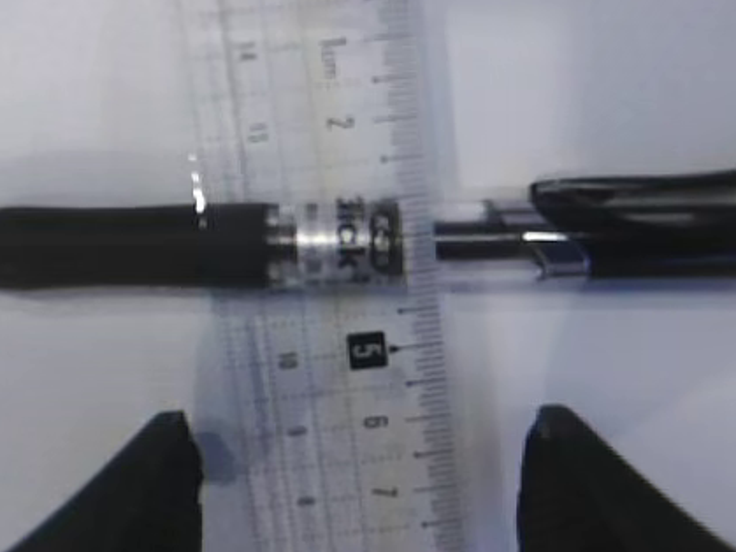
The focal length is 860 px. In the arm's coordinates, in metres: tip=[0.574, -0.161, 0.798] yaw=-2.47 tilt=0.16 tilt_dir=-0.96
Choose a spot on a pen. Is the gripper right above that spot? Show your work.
Pen: pixel (378, 238)
Going straight down, the gripper lands at: (354, 433)
Offset right in the image ≈ 0.004 m
Offset up in the image ≈ 0.029 m
Image right, in the arm's axes = (cos(yaw), sin(yaw)) = (cos(-2.47), sin(-2.47)) = (-0.783, -0.622)
Image up, in the arm's axes = (-sin(yaw), cos(yaw)) = (0.622, -0.783)
Move = offset right × image right + offset up × image up = 0.004 × (-0.783, -0.622) + 0.029 × (0.622, -0.783) = (0.015, -0.025) m
New position = tip + move = (0.574, -0.161) + (0.015, -0.025) = (0.589, -0.186) m
Length of the move = √(0.015² + (-0.025)²) = 0.029 m
Lined up (within 0.02 m)? 0.029 ≥ 0.02, so no
